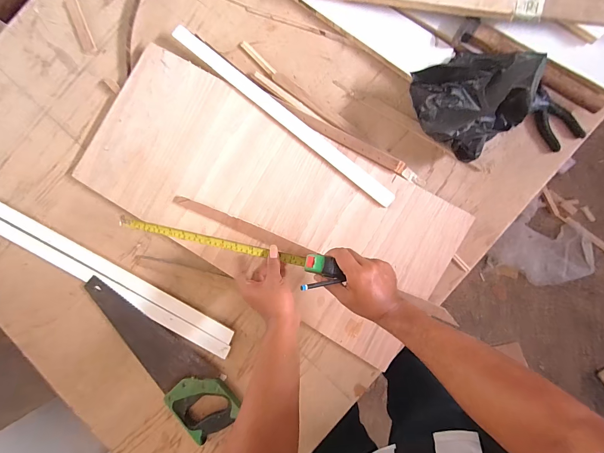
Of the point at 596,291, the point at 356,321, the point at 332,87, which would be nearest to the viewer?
the point at 356,321

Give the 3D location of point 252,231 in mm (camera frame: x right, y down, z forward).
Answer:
(-105, 9, 638)

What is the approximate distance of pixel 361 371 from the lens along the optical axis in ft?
1.991

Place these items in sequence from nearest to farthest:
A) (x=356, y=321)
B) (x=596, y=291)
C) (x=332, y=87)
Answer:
(x=356, y=321) → (x=332, y=87) → (x=596, y=291)

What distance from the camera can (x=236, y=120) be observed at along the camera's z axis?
658 mm

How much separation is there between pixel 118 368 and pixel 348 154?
658mm

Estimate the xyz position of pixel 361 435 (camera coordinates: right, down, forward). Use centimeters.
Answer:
(15.6, 54.6, 79.6)

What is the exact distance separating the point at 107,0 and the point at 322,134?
642 millimetres

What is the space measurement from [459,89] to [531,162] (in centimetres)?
21.9

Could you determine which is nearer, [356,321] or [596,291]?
[356,321]

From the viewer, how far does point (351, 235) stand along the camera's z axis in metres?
0.620

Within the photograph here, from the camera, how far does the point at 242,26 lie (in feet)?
2.320

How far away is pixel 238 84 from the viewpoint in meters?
0.662

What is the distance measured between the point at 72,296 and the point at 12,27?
0.710 m

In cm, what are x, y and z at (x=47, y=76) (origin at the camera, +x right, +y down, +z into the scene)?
(-63.2, -37.2, 75.4)

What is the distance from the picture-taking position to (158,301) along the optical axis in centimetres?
66.4

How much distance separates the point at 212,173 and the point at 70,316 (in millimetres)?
438

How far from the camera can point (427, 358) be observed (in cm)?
41.0

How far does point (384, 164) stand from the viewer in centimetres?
61.3

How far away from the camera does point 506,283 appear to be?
1.301 m

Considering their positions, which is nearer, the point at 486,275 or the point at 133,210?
the point at 133,210

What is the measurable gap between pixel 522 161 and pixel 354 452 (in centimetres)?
74.0

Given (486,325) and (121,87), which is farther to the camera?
(486,325)
